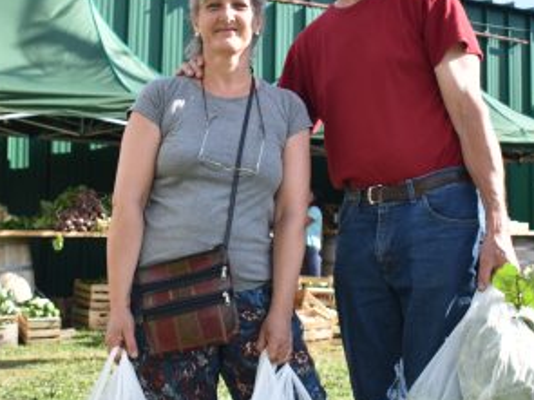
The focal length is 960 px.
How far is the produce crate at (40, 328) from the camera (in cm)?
869.5
